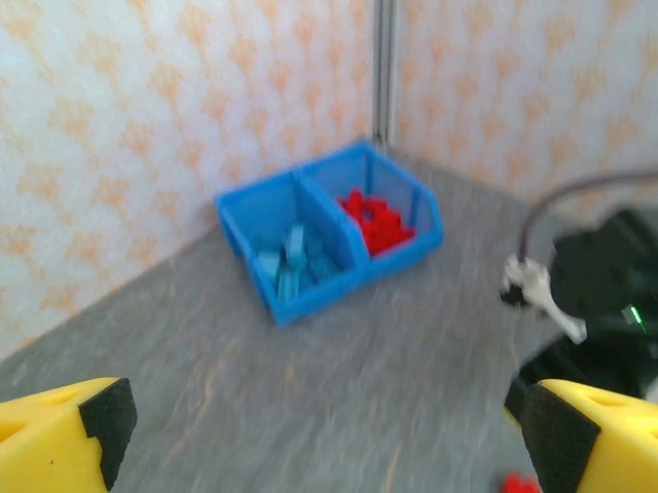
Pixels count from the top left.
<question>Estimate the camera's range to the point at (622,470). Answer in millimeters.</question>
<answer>64</answer>
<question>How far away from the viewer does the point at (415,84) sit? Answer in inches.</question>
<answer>35.4</answer>
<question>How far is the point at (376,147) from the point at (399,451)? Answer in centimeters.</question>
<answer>68.7</answer>
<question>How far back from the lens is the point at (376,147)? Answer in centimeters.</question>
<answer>96.7</answer>
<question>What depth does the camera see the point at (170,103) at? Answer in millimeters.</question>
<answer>626</answer>
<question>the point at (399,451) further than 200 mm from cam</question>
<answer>yes</answer>
